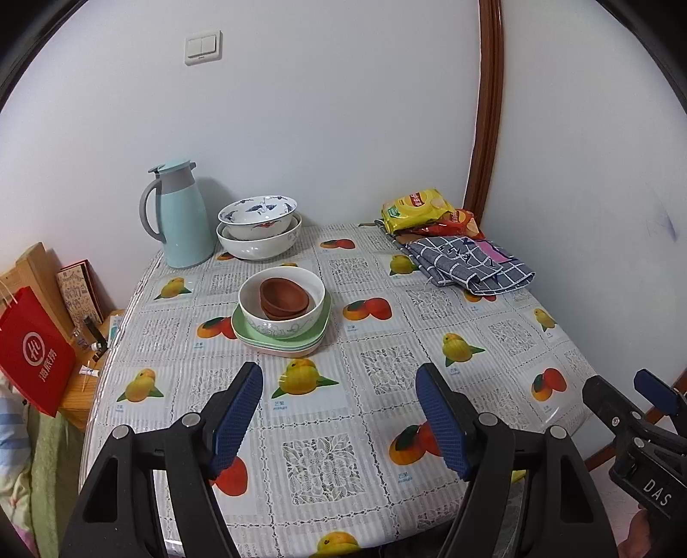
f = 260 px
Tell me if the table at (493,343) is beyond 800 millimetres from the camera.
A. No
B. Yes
A

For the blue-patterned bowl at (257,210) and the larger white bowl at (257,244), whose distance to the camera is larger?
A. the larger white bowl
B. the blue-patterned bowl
B

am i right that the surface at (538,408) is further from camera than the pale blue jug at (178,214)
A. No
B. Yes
A

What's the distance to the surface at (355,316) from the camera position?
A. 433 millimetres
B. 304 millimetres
A

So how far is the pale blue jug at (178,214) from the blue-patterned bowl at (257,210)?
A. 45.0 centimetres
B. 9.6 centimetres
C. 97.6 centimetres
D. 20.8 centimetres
D

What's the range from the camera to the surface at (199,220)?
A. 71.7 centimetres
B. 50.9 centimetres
B

